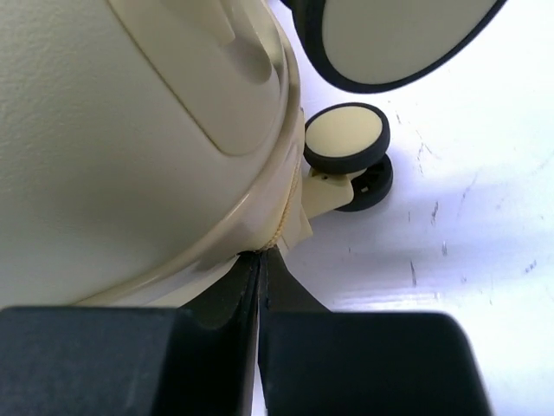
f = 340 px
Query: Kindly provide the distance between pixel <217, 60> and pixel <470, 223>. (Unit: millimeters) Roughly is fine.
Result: 186
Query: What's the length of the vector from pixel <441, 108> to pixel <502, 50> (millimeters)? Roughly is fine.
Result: 68
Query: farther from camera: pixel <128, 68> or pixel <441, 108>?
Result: pixel <441, 108>
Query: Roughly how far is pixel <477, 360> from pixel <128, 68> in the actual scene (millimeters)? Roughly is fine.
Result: 207
